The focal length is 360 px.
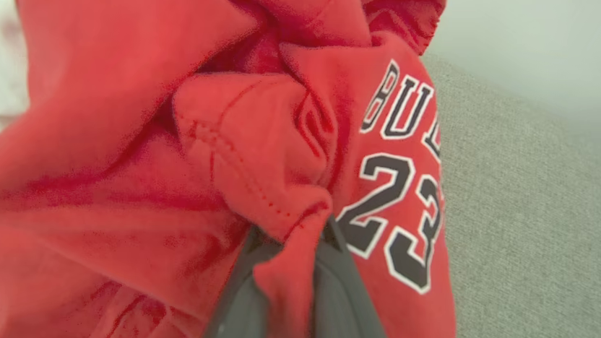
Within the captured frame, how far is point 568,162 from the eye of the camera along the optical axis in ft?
0.67

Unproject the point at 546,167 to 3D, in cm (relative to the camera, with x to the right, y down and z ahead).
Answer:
(13.8, -0.1, 20.1)

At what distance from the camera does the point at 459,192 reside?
0.613 ft

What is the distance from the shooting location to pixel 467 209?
0.18 m

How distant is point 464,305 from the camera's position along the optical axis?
16.1 cm

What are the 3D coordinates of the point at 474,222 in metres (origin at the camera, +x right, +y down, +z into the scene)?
(0.087, 0.027, 0.180)

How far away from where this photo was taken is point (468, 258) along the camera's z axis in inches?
6.73

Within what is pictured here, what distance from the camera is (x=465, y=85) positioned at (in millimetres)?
227

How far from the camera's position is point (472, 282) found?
0.17 metres

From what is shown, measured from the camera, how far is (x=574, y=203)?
0.19m

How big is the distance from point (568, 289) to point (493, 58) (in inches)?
6.14

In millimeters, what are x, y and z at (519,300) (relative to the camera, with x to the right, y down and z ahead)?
(100, 60, 164)

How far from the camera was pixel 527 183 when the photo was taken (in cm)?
19.5
